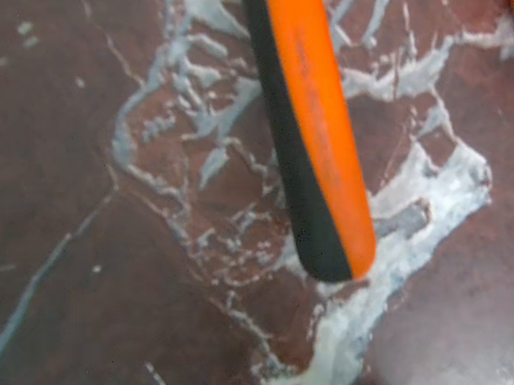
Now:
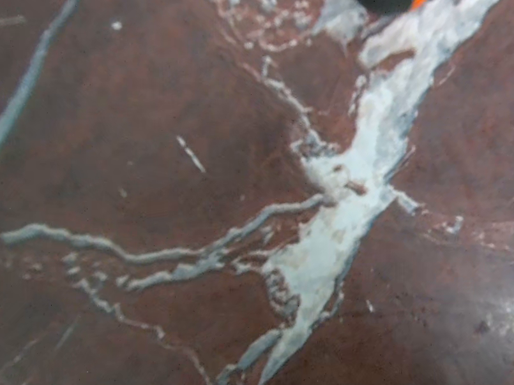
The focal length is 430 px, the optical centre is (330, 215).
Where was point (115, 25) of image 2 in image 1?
[96, 269]
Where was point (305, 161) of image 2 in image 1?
[265, 382]
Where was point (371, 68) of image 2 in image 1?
[328, 297]
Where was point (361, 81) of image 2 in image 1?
[318, 309]
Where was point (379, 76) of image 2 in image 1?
[336, 304]
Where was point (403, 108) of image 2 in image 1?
[358, 332]
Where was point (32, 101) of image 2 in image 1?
[18, 336]
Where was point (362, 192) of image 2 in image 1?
out of view
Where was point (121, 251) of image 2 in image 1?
out of view
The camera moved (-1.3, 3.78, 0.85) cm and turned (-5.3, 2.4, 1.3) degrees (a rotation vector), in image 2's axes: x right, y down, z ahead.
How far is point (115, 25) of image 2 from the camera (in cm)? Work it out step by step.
In image 1: (96, 269)
Lens distortion: small, but non-square pixels can throw off triangulation
Estimated depth ≈ 8.3 cm
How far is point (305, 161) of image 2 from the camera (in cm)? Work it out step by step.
In image 1: (265, 382)
Lens distortion: small, but non-square pixels can throw off triangulation
Estimated depth ≈ 9.2 cm
